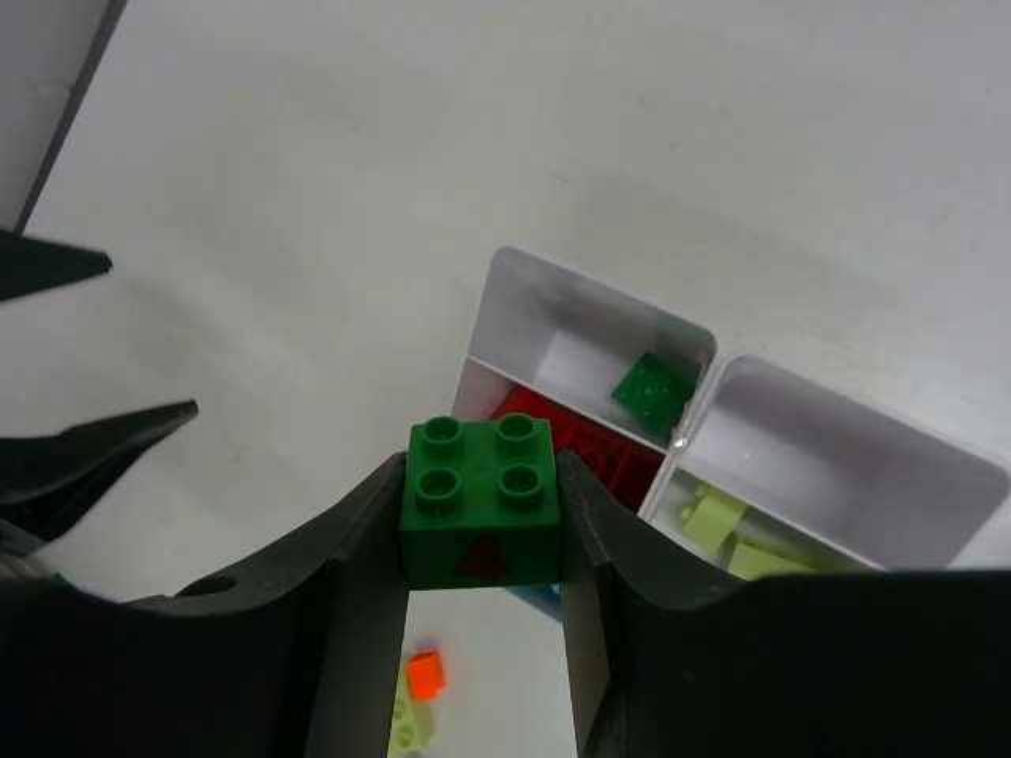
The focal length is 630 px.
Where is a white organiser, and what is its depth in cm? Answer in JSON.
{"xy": [864, 485], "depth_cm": 31.0}
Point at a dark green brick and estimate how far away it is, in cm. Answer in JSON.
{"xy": [479, 514], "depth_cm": 12.1}
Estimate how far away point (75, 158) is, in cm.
49.3
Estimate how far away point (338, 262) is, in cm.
41.6
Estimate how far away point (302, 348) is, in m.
0.420
